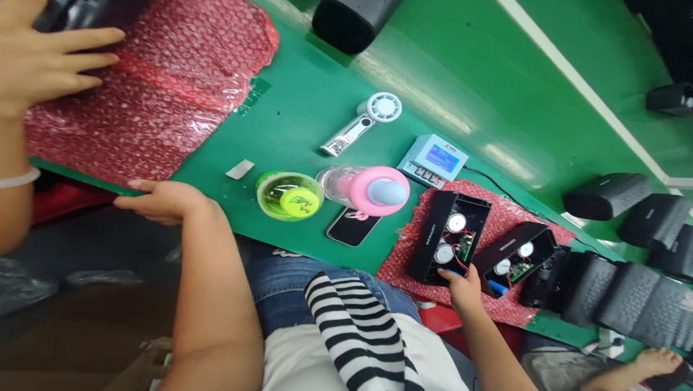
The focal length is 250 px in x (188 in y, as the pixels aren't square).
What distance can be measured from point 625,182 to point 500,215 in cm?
39.4

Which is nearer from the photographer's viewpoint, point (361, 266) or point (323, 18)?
point (323, 18)

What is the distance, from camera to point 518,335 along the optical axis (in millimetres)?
1413

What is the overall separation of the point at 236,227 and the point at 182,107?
0.782 feet

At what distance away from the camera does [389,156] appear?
0.467 m

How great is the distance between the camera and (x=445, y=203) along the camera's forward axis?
0.473 m

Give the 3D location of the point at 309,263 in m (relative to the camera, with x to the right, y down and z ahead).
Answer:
(-0.062, 0.147, 0.428)

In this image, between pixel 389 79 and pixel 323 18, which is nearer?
pixel 323 18

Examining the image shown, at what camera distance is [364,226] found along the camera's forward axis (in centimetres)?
46.8

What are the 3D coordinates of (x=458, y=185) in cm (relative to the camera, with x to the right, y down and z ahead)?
(23.7, -2.8, 53.2)

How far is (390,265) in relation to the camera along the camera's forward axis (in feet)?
1.687

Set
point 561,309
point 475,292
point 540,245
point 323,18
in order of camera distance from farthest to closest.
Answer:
1. point 561,309
2. point 540,245
3. point 475,292
4. point 323,18

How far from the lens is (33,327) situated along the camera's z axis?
3.912 feet

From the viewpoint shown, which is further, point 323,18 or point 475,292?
point 475,292

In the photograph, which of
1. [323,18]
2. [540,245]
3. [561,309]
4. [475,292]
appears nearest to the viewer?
[323,18]

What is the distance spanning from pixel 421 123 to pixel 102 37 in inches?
17.93

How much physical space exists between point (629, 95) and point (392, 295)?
1179 mm

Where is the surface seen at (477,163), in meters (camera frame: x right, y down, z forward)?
(0.294, -0.094, 0.556)

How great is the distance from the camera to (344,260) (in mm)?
469

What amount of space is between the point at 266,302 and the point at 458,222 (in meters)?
0.375

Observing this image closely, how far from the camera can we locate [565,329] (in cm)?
82.2

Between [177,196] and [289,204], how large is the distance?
19.4 centimetres

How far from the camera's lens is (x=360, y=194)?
277 millimetres
